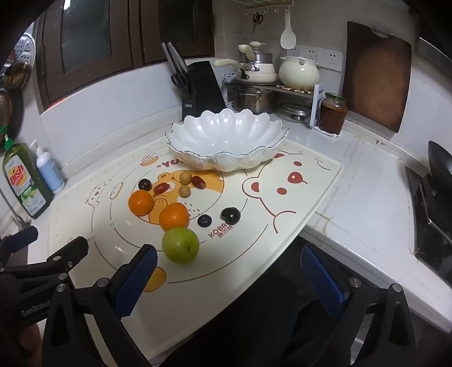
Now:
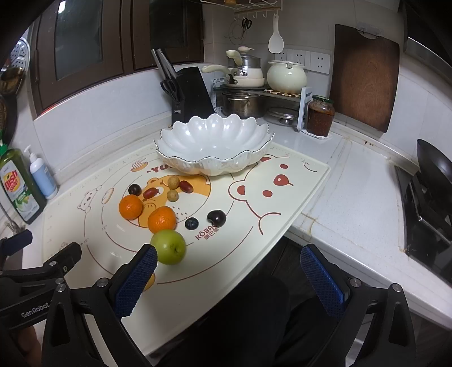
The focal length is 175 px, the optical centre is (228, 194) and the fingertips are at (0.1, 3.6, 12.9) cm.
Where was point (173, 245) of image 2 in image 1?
[187, 244]
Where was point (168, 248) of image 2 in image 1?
[181, 246]
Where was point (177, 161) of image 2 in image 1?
[190, 156]
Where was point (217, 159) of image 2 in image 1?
[232, 155]
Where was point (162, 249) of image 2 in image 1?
[175, 247]
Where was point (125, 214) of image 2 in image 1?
[135, 209]
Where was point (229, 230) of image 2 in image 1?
[244, 228]
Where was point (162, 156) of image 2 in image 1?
[173, 151]
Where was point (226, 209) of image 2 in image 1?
[240, 207]
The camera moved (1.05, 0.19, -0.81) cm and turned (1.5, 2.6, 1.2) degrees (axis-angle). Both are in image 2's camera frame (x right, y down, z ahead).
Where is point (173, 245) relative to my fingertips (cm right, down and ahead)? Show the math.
In image 1: (187, 244)
Lens distortion: small
With the camera's turn undone = (187, 244) rotated by (-1.5, -2.6, -1.2) degrees = (179, 251)
Disparity in x = 179 - 173 = 6 px, too small to triangulate
Estimated depth: about 20.4 cm
Right of the camera: about -6.9 cm
Down from the camera: about 6.5 cm
From the fingertips = (right, down, depth) - fingertips = (-6.9, 6.5, 20.4) - (0.1, 3.6, 12.9) = (-7.0, 2.9, 7.5) cm
Would the fingertips close on that exact spot? no
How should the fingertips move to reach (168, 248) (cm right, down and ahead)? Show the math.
In image 1: (181, 246)
Lens distortion: small
With the camera's turn undone = (181, 246) rotated by (-1.5, -2.6, -1.2) degrees = (173, 253)
Disparity in x = 173 - 168 = 5 px, too small to triangulate
Estimated depth: about 20.0 cm
Right of the camera: about -7.5 cm
Down from the camera: about 6.7 cm
From the fingertips = (right, down, depth) - fingertips = (-7.5, 6.7, 20.0) - (0.1, 3.6, 12.9) = (-7.6, 3.1, 7.1) cm
Would the fingertips close on that exact spot? no
